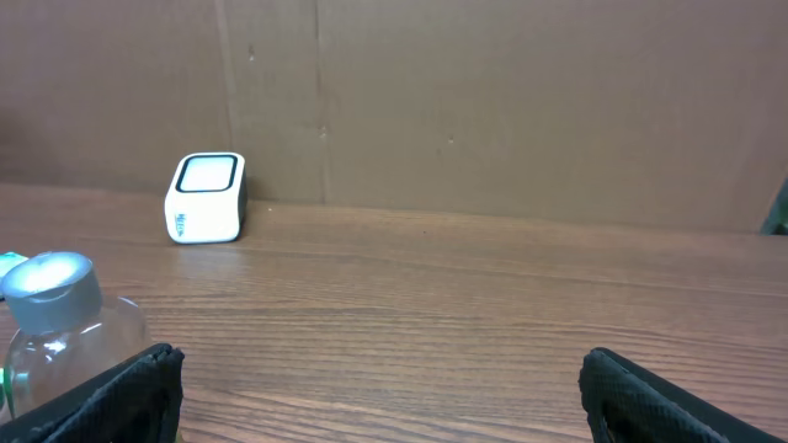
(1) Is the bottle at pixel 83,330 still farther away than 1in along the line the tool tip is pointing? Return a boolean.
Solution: True
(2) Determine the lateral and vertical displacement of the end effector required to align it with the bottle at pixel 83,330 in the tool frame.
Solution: You'd move 5.5in to the left and 1.9in down.
